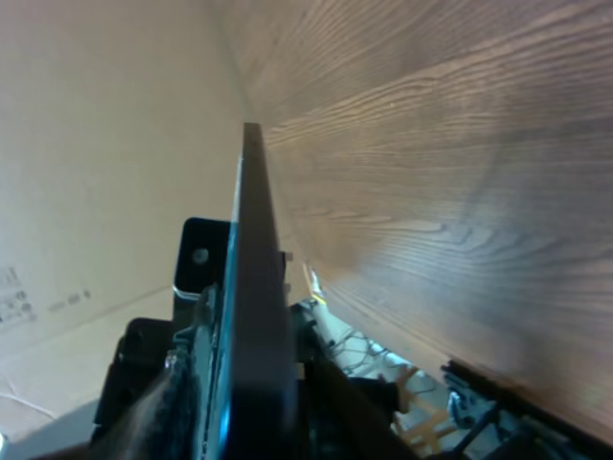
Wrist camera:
[request] Okay, point column 576, row 33 versus point column 419, row 206: which one's closer to the camera?
[reply] Point column 576, row 33
[request] Check whether the distance from the camera to point column 585, row 133 exceeds 440 mm.
[reply] No
[request] How far from the camera would you say point column 572, row 180 is? Report lengths in mm. A rough figure will do.
[reply] 322 mm
[request] How far is point column 597, row 396 from point column 328, row 220? Report lengths in mm. A rough figure will do.
[reply] 436 mm
[request] How much distance separates the camera from point column 244, row 329? Report lengths in mm. A rough figure will do.
[reply] 75 mm
[request] If I'm looking through this camera, how far away is point column 597, row 396? Report lengths in mm. A rough figure will do.
[reply] 386 mm
[request] From the camera, how far is point column 328, row 220? Report lengths in mm. A rough figure will do.
[reply] 730 mm
